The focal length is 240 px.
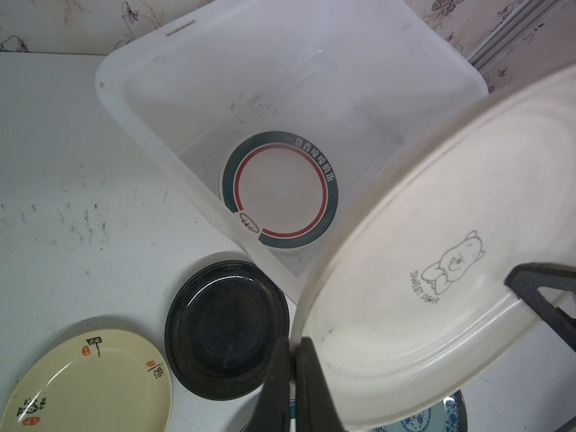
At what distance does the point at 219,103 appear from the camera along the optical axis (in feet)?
1.202

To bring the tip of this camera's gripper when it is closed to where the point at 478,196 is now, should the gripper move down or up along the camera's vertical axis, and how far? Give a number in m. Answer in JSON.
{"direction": "up", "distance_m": 0.058}

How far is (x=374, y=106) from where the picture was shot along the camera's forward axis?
47.8 centimetres

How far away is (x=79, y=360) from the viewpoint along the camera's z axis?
278mm

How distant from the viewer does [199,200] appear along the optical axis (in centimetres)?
21.8

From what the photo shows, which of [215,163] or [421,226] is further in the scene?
[215,163]

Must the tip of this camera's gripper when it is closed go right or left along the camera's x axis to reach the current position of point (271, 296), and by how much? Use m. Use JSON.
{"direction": "left", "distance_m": 0.024}

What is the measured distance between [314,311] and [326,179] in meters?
0.313

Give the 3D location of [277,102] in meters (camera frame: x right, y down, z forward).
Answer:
(-0.019, -0.189, 0.429)

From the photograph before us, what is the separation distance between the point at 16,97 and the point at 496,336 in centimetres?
58.7

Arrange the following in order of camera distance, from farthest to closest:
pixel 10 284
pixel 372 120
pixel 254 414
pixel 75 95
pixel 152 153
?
pixel 372 120 > pixel 75 95 > pixel 10 284 > pixel 152 153 > pixel 254 414

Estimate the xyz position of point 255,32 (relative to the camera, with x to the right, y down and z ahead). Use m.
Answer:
(-0.043, -0.230, 0.325)

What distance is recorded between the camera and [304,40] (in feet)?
1.382

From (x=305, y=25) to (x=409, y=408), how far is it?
0.481 metres

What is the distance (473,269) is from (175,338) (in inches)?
11.94

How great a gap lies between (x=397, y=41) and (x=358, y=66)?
8.2cm

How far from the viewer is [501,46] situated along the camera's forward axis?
580mm

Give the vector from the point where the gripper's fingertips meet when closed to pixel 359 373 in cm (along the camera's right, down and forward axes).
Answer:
(3.9, 3.6, 4.6)

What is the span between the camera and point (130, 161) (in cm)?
34.9

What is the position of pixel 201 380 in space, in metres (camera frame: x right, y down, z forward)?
(-0.101, 0.179, 0.289)

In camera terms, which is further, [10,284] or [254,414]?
[10,284]

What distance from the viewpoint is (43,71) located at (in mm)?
353

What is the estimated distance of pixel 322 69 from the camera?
18.59 inches

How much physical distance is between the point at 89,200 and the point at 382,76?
1.637 ft

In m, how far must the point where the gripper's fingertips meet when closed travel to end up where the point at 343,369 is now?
0.054

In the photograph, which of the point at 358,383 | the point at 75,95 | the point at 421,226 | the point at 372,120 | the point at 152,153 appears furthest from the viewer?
the point at 372,120

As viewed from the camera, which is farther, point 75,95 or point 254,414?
point 75,95
